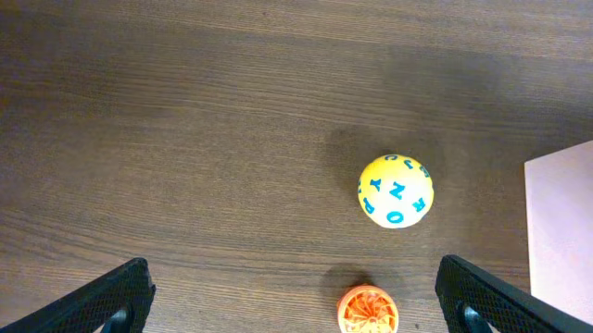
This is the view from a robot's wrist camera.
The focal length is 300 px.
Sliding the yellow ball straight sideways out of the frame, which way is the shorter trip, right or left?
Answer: right
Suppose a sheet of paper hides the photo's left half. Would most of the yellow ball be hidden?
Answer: no
